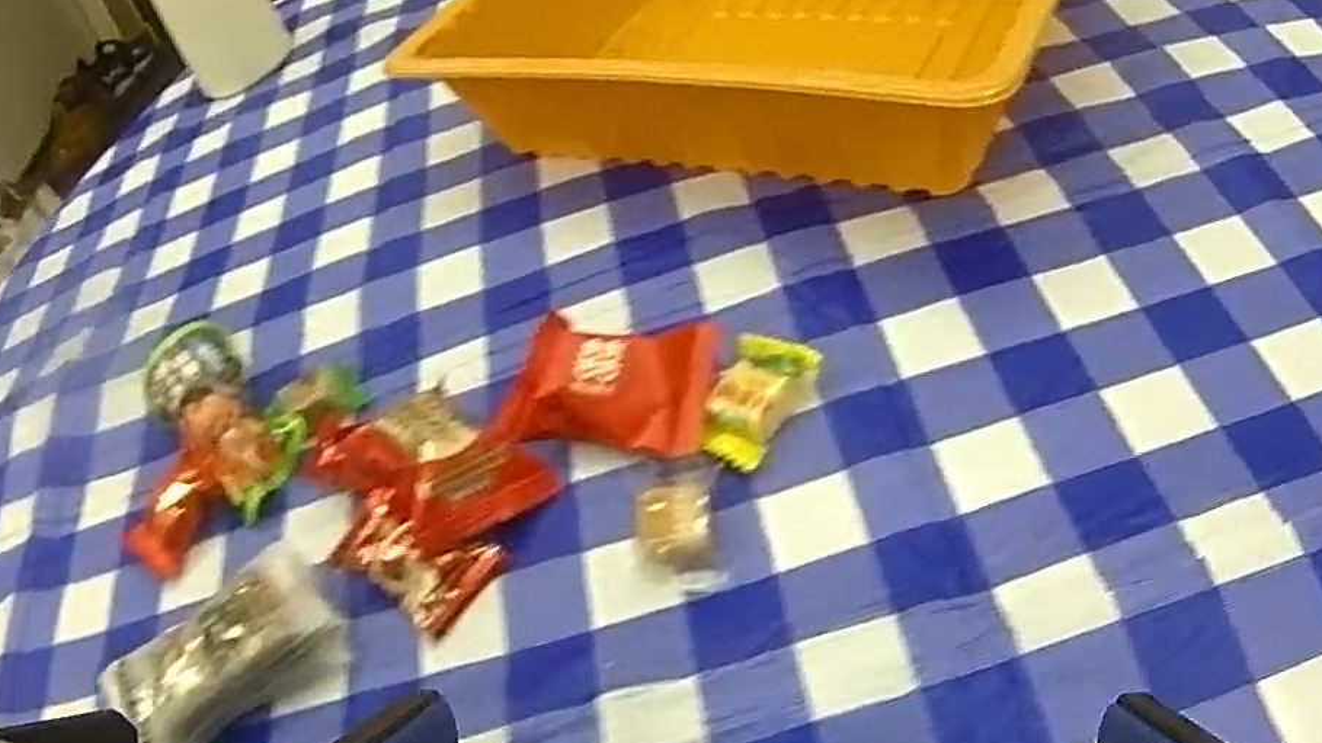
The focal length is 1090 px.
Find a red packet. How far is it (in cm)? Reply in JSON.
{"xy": [582, 387], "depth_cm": 33.9}
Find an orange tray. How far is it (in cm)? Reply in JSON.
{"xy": [825, 19], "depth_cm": 50.6}
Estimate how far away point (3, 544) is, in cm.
38.5
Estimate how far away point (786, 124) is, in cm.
38.9
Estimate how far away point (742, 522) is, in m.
0.33
